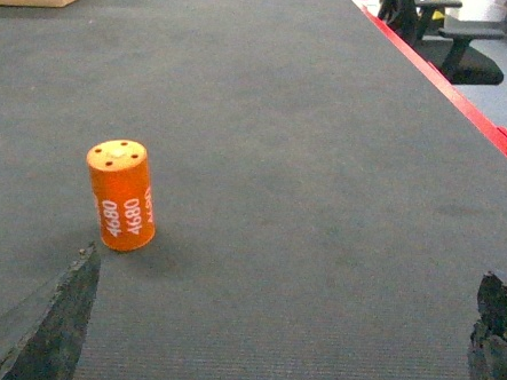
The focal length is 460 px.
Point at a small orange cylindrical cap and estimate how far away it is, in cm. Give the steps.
Position in the image: (117, 163)
Edges: (115, 141), (128, 249)
Apparent span = √((128 − 115)² + (249 − 141)²) = 109 px
Real span ≈ 8.8 cm
Distance = focal length × real span ÷ apparent span = 460 × 8.8 ÷ 109 = 37.1 cm
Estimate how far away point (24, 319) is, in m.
0.077
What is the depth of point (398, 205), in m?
0.442
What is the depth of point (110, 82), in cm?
71.2
